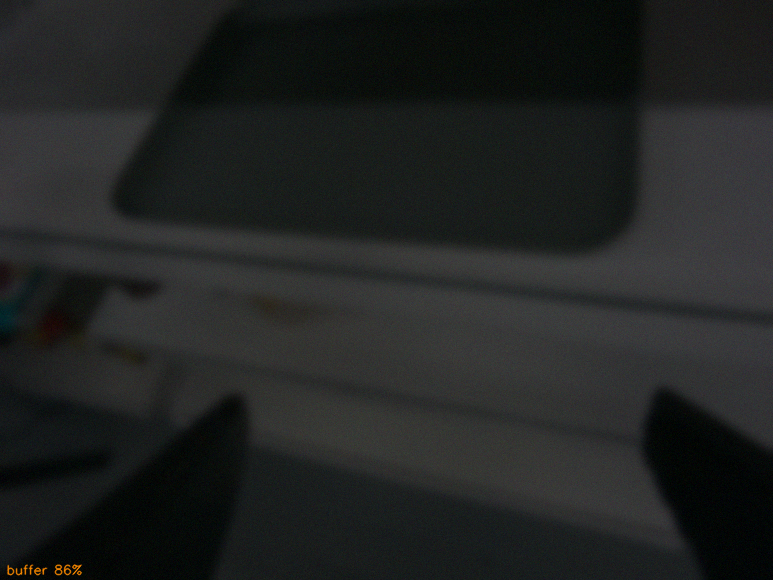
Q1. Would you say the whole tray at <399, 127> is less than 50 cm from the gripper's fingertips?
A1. yes

